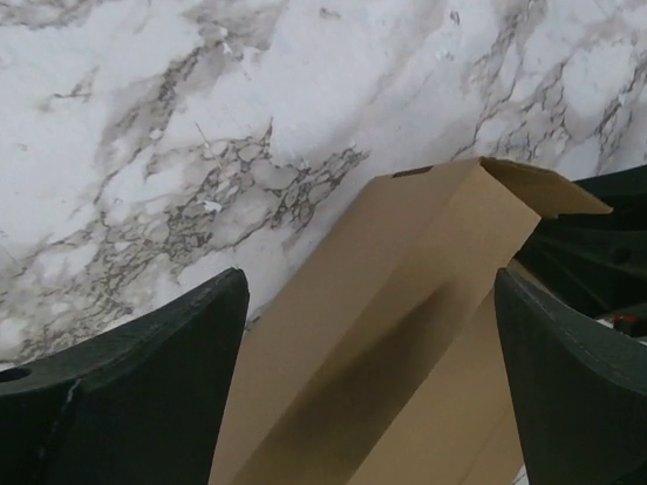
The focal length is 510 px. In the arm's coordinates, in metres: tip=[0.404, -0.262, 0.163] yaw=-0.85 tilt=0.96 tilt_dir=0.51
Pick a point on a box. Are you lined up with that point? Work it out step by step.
Box: pixel (369, 408)
Spot straight below the gripper: (321, 267)
Error right in the image ≈ 0.005 m
Error up in the image ≈ -0.041 m
Image right, in the arm's axes = (cos(yaw), sin(yaw)) = (cos(-0.85), sin(-0.85)) = (0.660, -0.751)
Image up, in the arm's axes = (-sin(yaw), cos(yaw)) = (0.751, 0.660)
Move = error right × image right + error up × image up = 0.005 × (0.660, -0.751) + (-0.041) × (0.751, 0.660) = (-0.027, -0.031) m
New position = tip + move = (0.404, -0.262) + (-0.027, -0.031) = (0.377, -0.293) m
Distance to move = √((-0.027)² + (-0.031)²) = 0.041 m
Lined up (within 0.02 m)? 0.041 ≥ 0.02, so no
